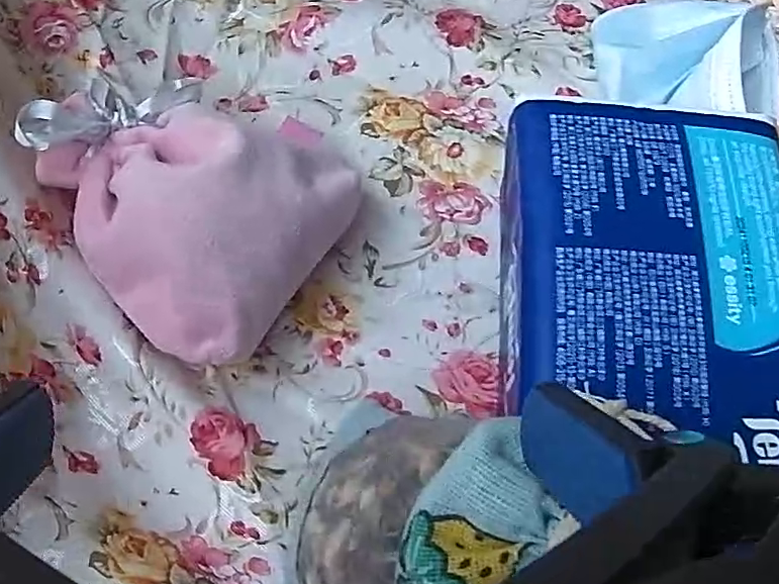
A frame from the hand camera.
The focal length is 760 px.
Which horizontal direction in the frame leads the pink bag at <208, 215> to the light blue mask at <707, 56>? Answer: right
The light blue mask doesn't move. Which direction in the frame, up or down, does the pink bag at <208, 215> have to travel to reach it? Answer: up
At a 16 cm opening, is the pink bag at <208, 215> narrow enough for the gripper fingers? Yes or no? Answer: yes
